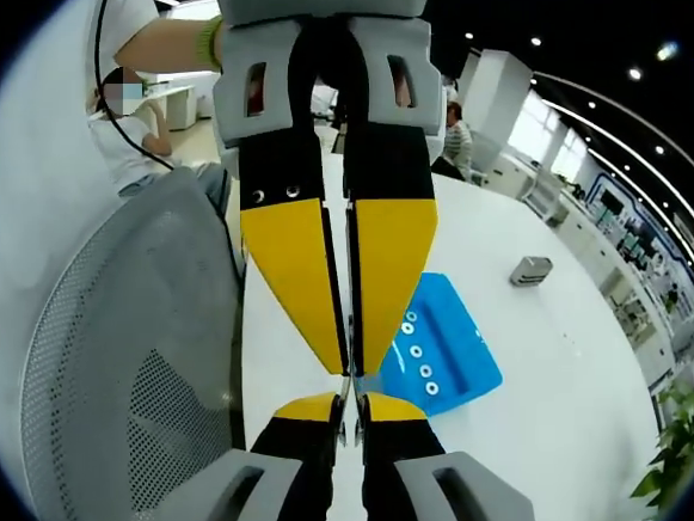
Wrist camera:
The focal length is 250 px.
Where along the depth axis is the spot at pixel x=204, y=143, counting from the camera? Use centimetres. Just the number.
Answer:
246.8
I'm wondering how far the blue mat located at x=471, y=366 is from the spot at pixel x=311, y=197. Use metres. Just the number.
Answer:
0.279
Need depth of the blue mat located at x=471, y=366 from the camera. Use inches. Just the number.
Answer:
9.9
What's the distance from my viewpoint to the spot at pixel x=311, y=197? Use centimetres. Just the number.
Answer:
6.5
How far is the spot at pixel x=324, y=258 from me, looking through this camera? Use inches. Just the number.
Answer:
2.6
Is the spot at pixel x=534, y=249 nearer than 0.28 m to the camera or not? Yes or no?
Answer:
no
